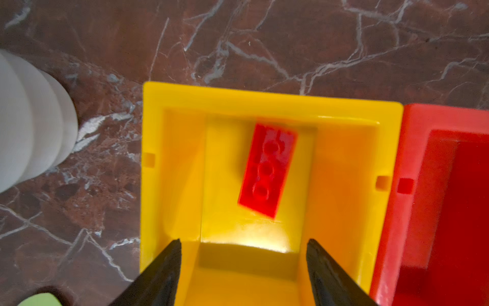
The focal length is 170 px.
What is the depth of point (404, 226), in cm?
8.2
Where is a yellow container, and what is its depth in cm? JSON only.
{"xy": [243, 251], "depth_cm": 17.0}
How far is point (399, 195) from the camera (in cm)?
8.0
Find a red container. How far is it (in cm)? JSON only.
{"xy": [432, 266], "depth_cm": 15.9}
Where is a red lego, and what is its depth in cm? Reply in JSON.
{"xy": [274, 140], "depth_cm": 13.0}
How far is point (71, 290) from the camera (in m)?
0.191
